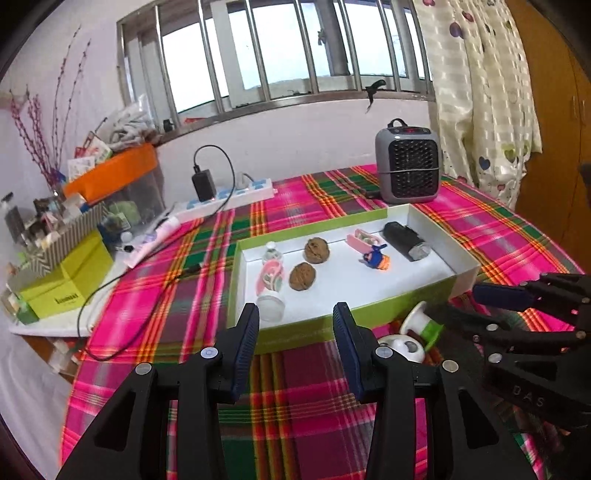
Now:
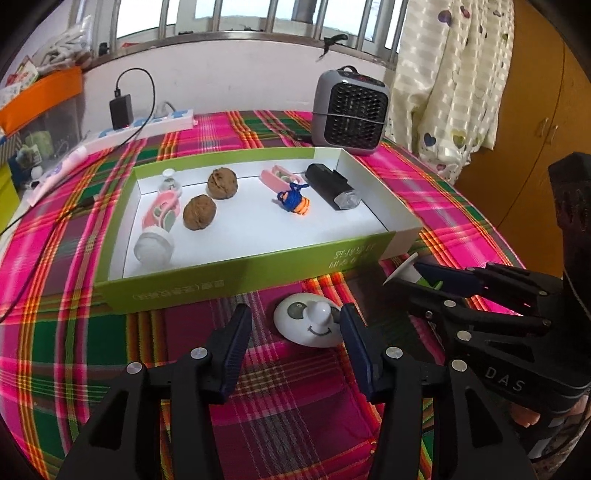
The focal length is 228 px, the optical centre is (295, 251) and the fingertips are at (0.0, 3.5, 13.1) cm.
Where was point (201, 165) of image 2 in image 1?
[296, 236]
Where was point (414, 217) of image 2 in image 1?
[472, 258]
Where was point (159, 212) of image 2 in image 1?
[268, 278]
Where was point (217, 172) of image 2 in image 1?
[312, 242]
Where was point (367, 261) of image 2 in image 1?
[440, 301]
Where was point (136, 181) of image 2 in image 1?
[241, 251]
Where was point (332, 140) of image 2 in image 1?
[399, 194]
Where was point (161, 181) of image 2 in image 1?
[264, 251]
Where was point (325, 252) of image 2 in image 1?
[406, 299]
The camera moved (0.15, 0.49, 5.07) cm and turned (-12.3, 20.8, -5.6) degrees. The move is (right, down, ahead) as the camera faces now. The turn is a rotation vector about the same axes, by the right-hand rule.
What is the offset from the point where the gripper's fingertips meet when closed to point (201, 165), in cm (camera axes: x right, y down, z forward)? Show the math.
Match in image 1: (296, 236)
Lens distortion: too large to triangulate
Depth by eye ≈ 20.6 cm
Right of the camera ≈ -9.5 cm
Down from the camera ≈ -8.7 cm
From the fingertips = (right, down, depth) - fingertips = (-9.5, -8.7, 20.6) - (0.0, 3.5, 13.1) = (-9.5, -12.2, 7.5) cm
Between the fingers? no
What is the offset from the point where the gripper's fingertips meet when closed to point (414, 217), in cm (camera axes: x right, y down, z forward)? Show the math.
Match in image 1: (472, 258)
Lens distortion: too large to triangulate
Depth by eye ≈ 17.5 cm
Right of the camera ≈ 10.2 cm
Down from the camera ≈ -2.9 cm
From the fingertips = (right, down, depth) - fingertips = (10.2, -2.9, 17.5) - (0.0, 3.5, 13.1) = (10.2, -6.4, 4.4) cm
Between the fingers? no
